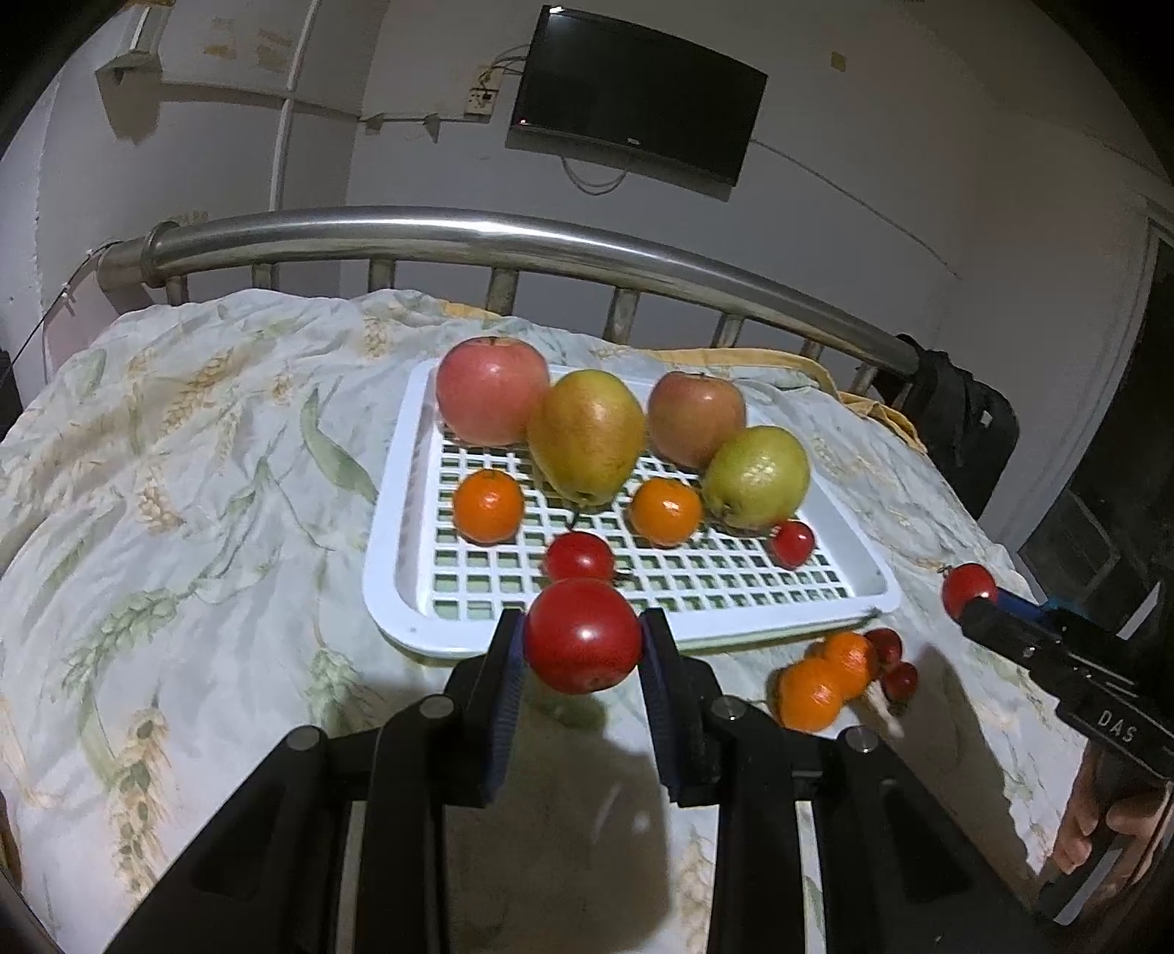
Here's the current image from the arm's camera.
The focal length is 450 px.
[request] To back away from the dark bag @ (962, 419), should the gripper move toward the right or left side of the image?
(A) left
(B) right
[reply] A
[request] Someone sees this photo directly on a screen. Which half, right or left, should they look at to find the part of the dark bag @ (962, 419)?
(A) left
(B) right
[reply] B
